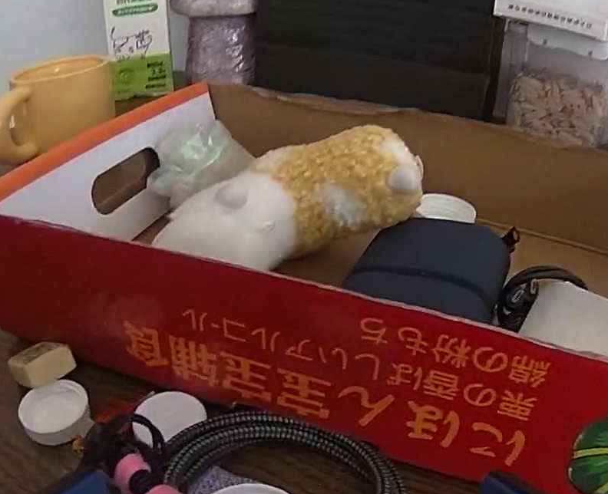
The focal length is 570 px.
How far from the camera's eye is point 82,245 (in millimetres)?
197

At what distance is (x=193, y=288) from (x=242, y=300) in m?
0.018

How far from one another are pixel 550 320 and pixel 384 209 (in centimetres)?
9.5

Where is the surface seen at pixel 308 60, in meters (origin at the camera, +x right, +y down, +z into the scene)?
(0.005, -0.203, 0.596)

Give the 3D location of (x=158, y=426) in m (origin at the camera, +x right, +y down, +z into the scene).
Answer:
(-0.054, 0.065, 0.200)

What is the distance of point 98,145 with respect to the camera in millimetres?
301

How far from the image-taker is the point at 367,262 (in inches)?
10.27

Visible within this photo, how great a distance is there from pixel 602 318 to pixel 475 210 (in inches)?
6.59

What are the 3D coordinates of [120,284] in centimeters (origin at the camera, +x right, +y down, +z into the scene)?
(-6.7, 1.3, 20.0)

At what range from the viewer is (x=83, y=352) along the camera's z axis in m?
0.231

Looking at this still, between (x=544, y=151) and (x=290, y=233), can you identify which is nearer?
(x=290, y=233)

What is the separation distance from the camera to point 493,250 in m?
0.268

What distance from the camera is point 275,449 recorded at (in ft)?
0.670

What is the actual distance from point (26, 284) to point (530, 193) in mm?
299

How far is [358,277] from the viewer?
9.85 inches

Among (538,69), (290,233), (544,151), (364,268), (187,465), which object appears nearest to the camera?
(187,465)

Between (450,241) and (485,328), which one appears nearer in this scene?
(485,328)

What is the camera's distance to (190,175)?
1.040 feet

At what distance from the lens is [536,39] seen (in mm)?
461

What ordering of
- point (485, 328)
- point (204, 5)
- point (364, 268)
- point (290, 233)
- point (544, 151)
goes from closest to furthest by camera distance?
point (485, 328)
point (364, 268)
point (290, 233)
point (544, 151)
point (204, 5)

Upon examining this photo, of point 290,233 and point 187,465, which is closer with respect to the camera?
point 187,465

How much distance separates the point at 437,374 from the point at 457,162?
0.224 m

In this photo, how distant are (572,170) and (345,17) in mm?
317
